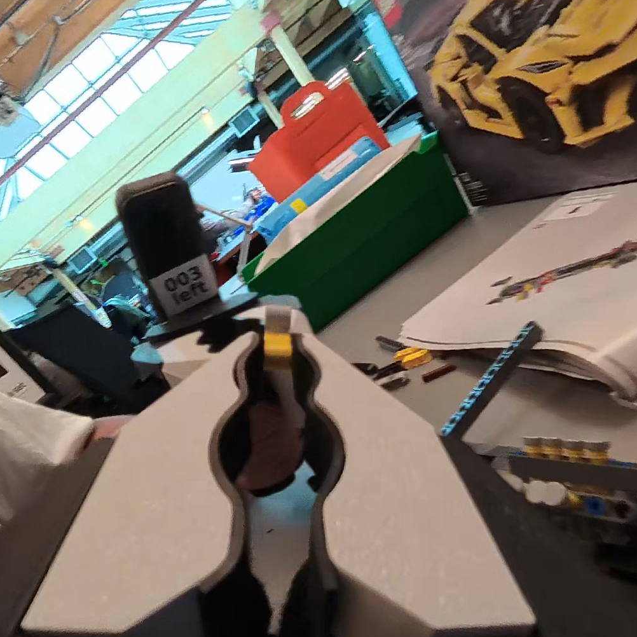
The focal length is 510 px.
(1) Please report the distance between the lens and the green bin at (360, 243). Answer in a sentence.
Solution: The depth is 62.8 centimetres.
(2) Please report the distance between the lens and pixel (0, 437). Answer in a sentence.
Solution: The depth is 41.2 centimetres.
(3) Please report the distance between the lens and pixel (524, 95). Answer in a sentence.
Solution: The depth is 48.0 centimetres.
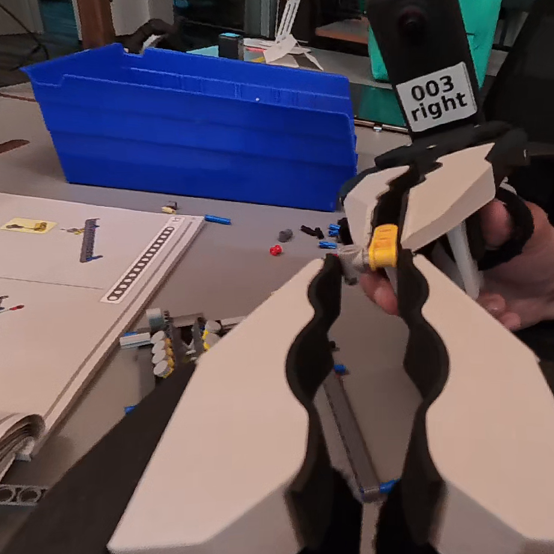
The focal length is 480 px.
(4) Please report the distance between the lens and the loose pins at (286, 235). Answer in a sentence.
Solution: The depth is 44.5 centimetres.
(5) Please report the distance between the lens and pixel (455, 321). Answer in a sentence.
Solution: The depth is 10.1 centimetres.
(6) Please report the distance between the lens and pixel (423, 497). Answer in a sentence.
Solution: The depth is 7.1 centimetres.
